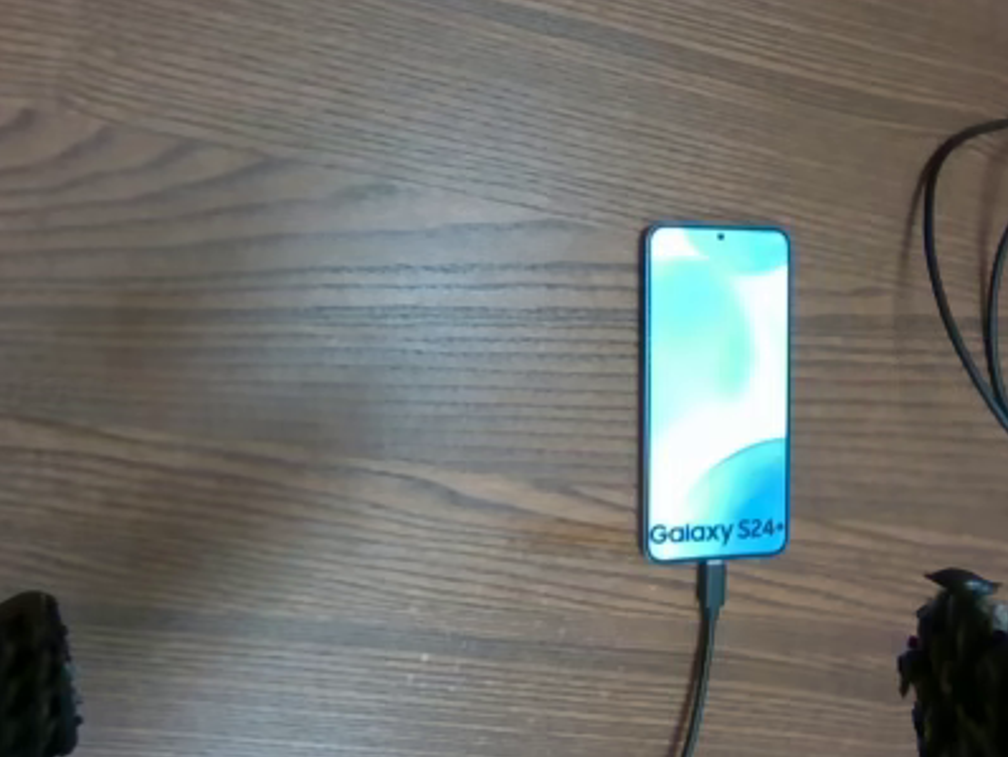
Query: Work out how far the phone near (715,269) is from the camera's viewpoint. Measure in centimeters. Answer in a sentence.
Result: The phone near (715,269) sits 38.7 cm from the camera.
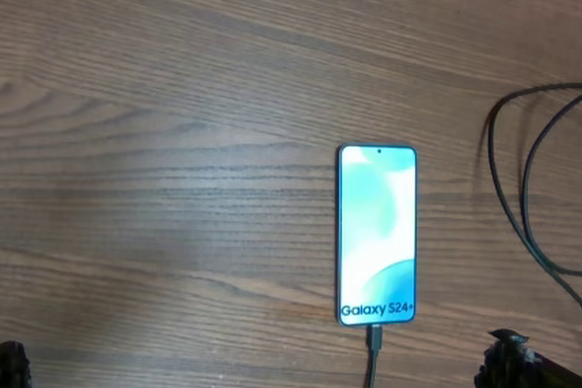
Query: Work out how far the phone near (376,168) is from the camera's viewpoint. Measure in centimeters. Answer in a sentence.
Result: The phone near (376,168) sits 38.7 cm from the camera.
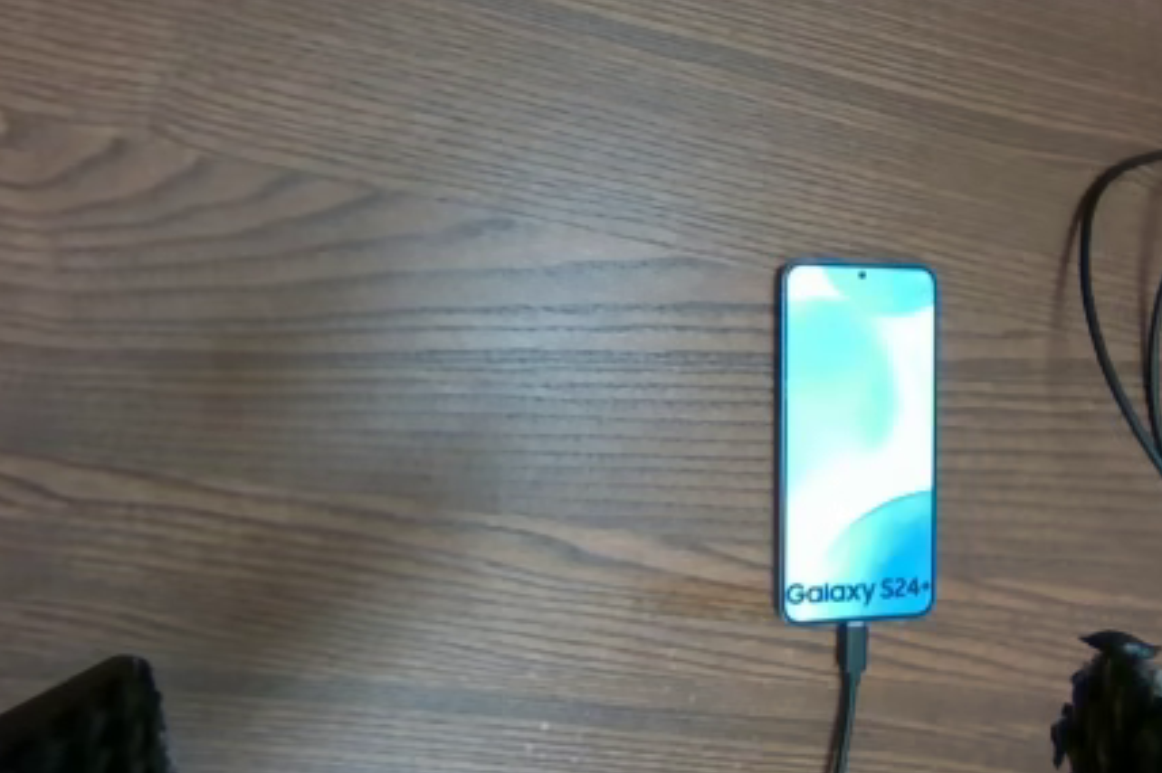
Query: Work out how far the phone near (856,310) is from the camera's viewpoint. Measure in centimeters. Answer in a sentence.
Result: The phone near (856,310) sits 38.7 cm from the camera.
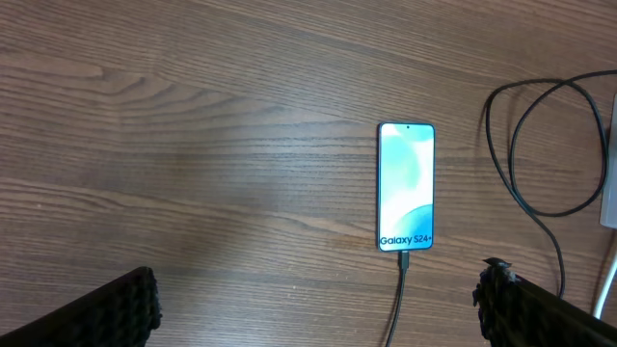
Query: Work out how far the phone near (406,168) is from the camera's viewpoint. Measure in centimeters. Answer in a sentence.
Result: The phone near (406,168) sits 38.6 cm from the camera.
